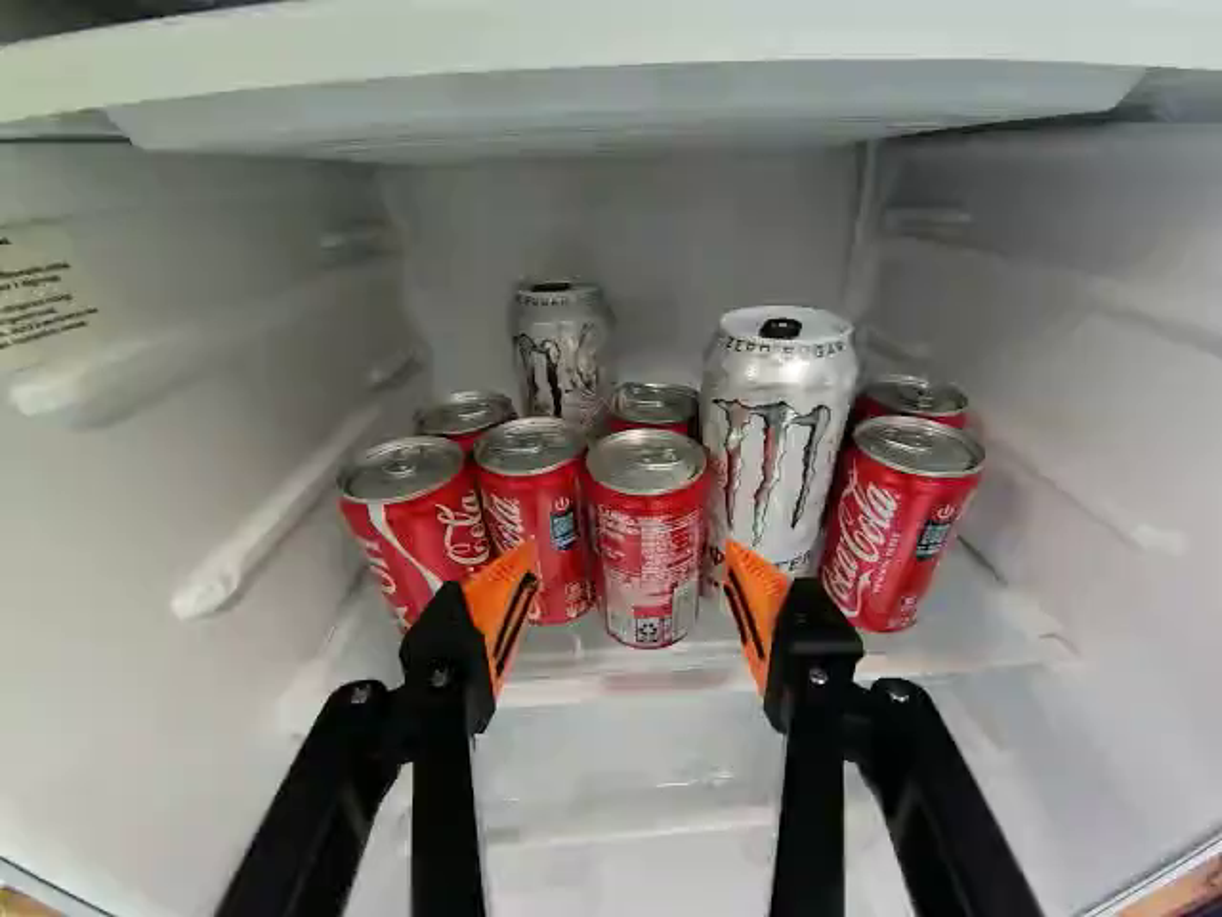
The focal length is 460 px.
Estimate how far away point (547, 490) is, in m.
0.197
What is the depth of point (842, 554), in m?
0.229
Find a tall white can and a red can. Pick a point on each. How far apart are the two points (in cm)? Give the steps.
Tall white can: at (778, 442), depth ≈ 20.6 cm
Red can: at (648, 541), depth ≈ 19.2 cm
Offset in the image plane ≈ 7.3 cm
Depth offset = 20.6 − 19.2 = 1.4 cm
Straight-line distance = √(offset in the image plane² + depth offset²) = √(7.3² + 1.4²) = 7.4 cm
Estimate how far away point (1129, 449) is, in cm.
19.6
